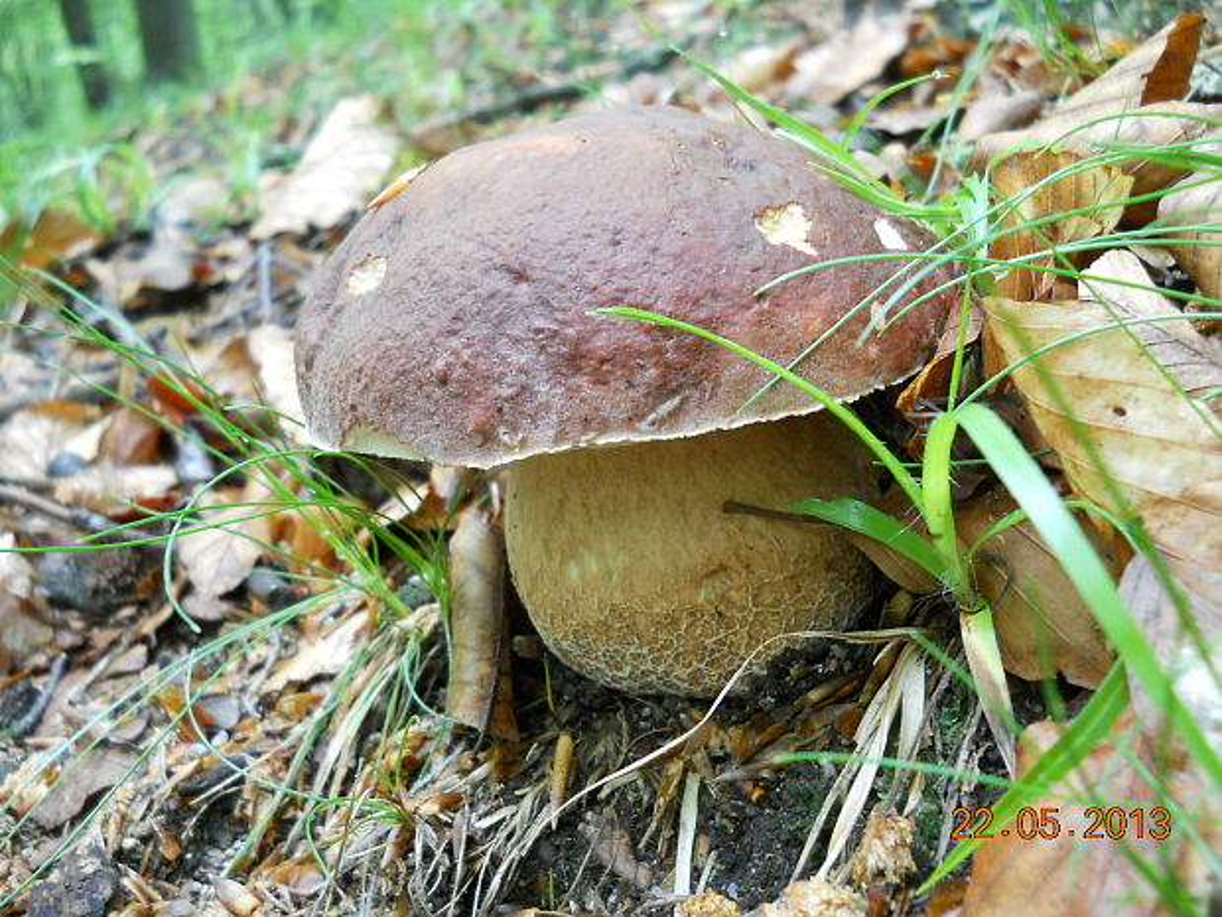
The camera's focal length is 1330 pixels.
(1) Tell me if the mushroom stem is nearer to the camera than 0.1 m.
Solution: No
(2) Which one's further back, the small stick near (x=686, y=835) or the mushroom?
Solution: small stick
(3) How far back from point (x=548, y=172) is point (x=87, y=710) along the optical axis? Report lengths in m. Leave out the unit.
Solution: 0.088
